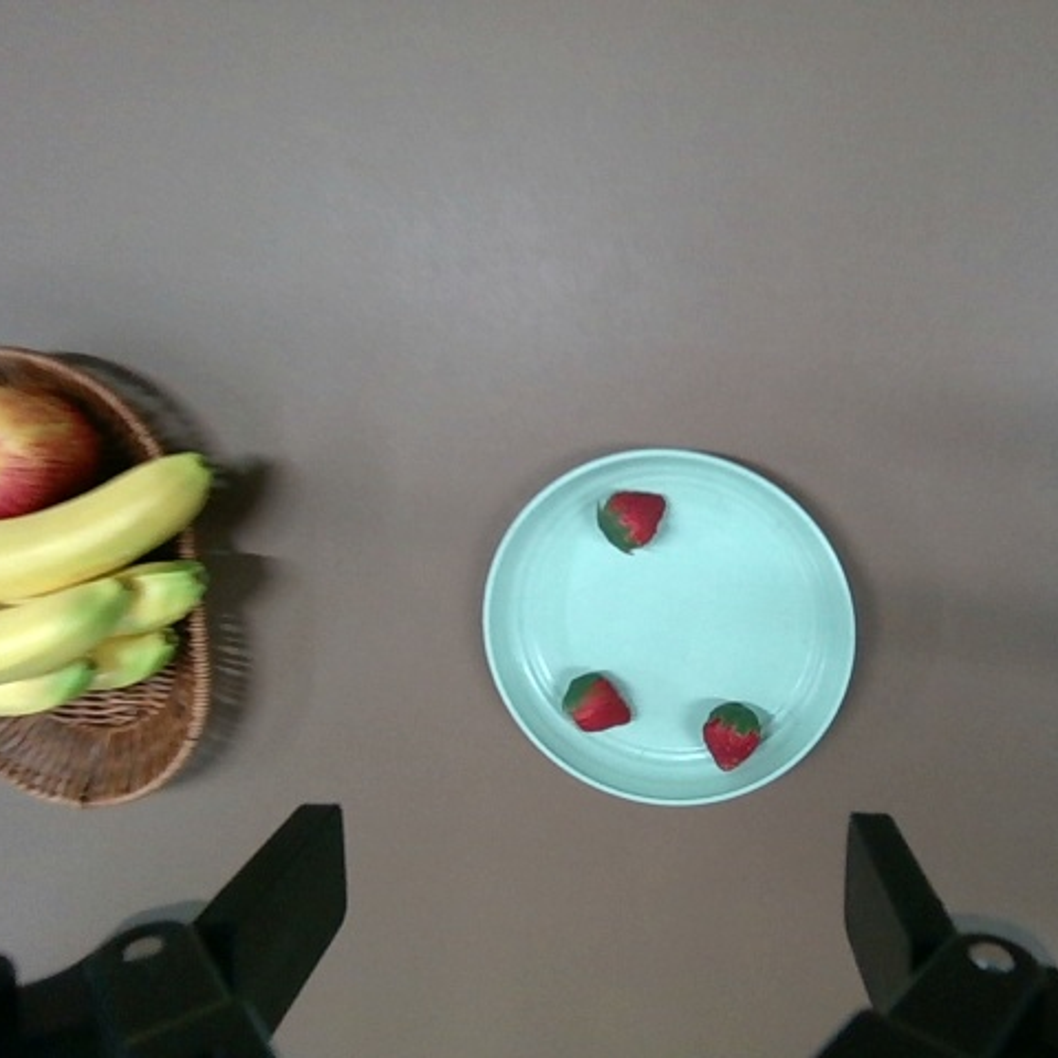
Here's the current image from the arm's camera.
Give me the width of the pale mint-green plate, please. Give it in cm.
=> 19.8
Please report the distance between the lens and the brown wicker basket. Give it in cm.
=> 54.3
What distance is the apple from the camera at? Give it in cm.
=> 43.7
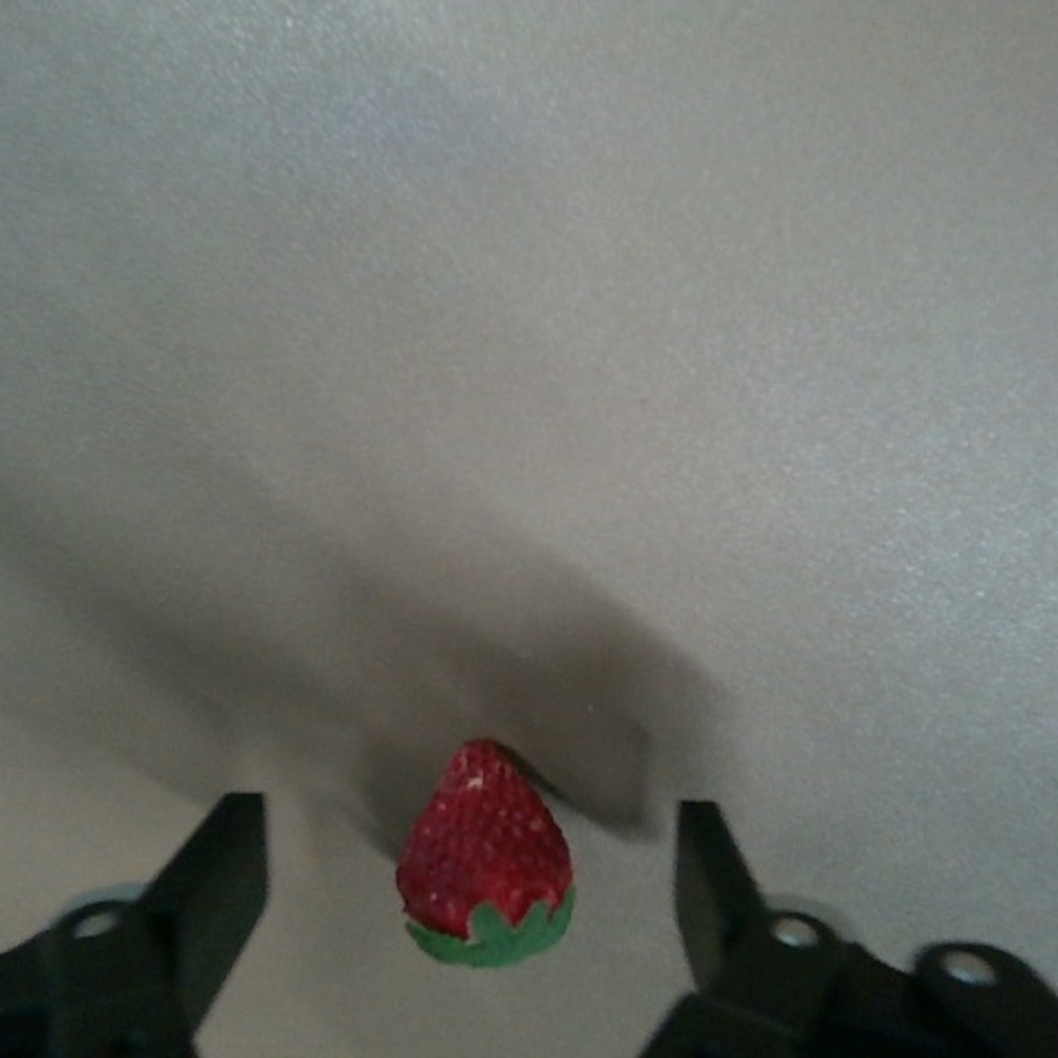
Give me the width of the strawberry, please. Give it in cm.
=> 2.8
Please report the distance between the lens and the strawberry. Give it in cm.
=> 13.3
